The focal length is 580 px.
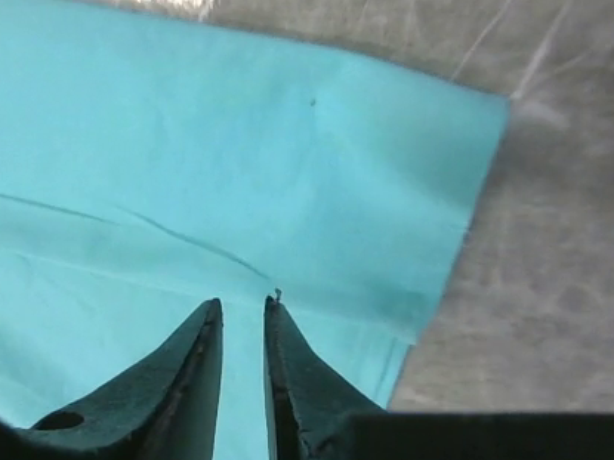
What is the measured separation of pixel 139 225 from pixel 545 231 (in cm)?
16.6

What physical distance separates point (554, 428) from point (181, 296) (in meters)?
0.233

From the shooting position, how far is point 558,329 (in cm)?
25.1

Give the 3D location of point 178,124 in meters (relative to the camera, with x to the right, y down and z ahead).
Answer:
(-0.051, -0.042, 0.229)

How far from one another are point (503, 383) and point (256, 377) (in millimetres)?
110

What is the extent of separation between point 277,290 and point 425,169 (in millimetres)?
79

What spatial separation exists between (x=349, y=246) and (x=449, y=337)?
60 millimetres

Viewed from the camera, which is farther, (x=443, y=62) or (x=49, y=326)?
(x=49, y=326)

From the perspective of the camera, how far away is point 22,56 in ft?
0.732

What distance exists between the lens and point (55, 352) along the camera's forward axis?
27.0 cm

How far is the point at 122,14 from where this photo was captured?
21.6 centimetres

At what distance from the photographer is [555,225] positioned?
9.31 inches

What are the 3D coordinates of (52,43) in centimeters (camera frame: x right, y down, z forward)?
(-10.0, -7.3, 22.1)

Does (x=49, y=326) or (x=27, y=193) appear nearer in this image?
(x=27, y=193)

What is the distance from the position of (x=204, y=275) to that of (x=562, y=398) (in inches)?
6.57

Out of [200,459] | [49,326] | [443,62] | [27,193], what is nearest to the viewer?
[200,459]

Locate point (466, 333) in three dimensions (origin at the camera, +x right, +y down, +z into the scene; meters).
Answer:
(0.068, 0.045, 0.255)

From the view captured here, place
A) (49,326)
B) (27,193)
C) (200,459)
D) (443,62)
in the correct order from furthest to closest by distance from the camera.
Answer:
(49,326), (27,193), (443,62), (200,459)

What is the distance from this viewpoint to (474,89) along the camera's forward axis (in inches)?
8.66

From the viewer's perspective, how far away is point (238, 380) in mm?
269

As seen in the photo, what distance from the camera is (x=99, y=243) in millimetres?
249

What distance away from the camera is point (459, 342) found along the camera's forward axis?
256 mm

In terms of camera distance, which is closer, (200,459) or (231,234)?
(200,459)
